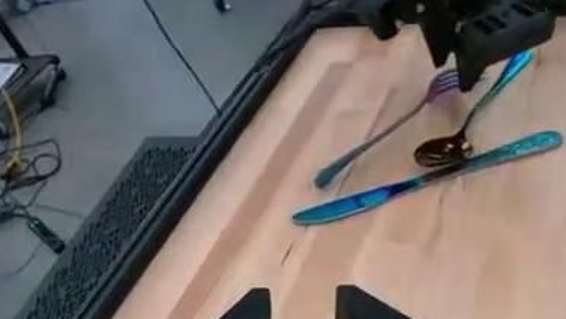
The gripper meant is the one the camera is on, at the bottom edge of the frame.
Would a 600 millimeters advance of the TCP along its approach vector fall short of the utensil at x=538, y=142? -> nope
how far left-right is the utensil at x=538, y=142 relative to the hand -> 218 millimeters right, roughly.
